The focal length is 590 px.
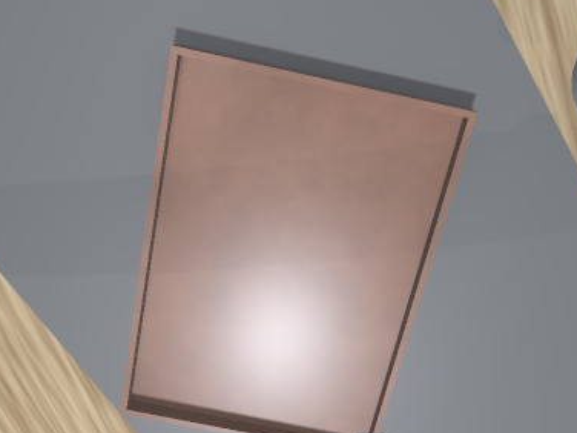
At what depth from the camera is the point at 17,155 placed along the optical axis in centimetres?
40.7

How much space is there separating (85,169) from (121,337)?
0.431ft

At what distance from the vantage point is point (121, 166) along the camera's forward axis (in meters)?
0.407

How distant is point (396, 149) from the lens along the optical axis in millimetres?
392

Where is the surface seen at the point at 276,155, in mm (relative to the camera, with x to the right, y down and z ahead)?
(-8, -41, 397)

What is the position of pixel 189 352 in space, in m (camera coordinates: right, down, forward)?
(-0.075, 0.102, 0.449)

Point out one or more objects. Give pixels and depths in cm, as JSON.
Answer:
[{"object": "tray", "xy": [284, 249], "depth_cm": 41.9}]

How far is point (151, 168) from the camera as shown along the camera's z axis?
40.6 centimetres

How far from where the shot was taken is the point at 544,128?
0.386m

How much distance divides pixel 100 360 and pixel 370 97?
0.283 metres

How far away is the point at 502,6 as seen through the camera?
0.363 metres

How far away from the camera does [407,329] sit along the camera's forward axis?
42.2 cm

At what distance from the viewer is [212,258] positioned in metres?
0.423
